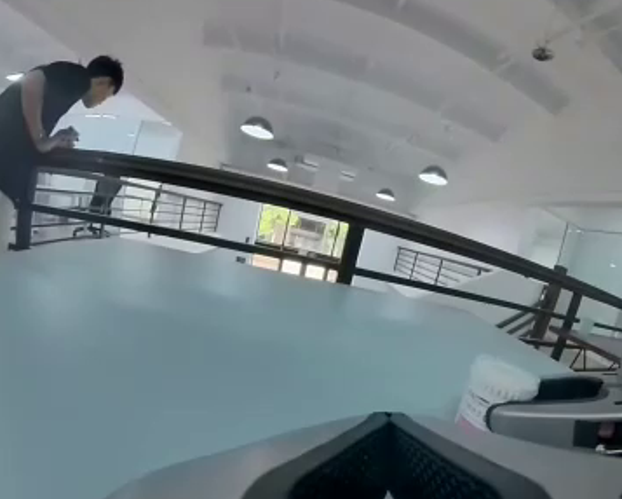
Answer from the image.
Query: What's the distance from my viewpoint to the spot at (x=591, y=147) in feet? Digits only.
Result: 7.4
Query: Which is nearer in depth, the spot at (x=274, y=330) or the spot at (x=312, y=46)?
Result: spot at (x=274, y=330)
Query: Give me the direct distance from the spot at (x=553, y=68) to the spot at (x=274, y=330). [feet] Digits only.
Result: 14.0
